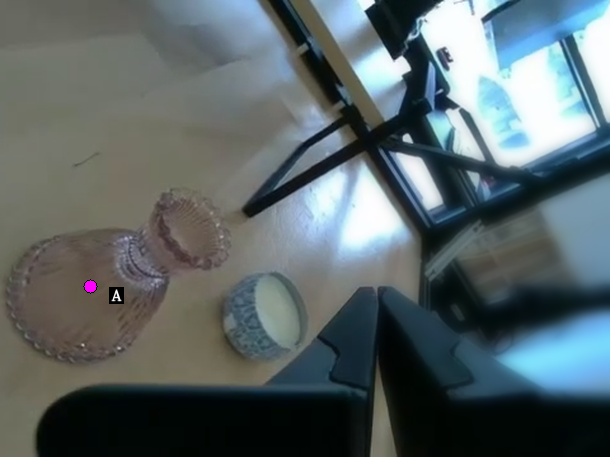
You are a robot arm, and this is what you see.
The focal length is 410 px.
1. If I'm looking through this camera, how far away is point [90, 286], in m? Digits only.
0.190
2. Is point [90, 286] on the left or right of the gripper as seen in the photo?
left
